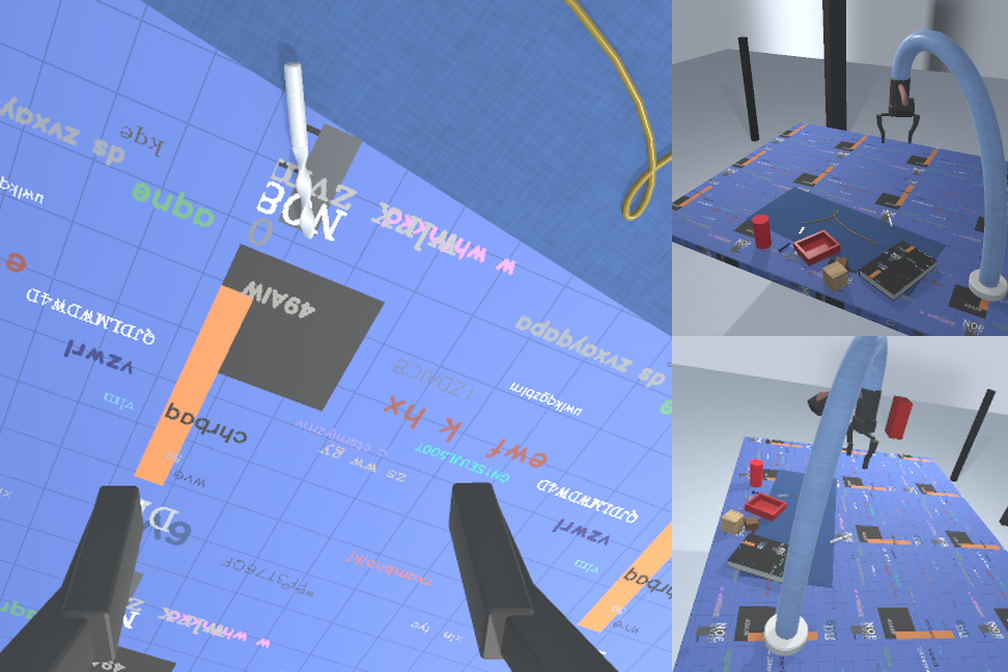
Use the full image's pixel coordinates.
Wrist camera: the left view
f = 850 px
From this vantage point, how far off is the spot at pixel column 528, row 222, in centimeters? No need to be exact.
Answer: 44 cm
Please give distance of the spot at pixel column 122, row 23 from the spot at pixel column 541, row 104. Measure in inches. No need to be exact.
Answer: 8 in
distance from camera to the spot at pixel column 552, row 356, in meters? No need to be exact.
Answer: 0.48 m
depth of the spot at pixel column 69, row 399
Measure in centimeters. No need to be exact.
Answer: 48 cm
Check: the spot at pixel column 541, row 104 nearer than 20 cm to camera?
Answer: no
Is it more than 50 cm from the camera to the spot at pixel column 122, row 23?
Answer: no
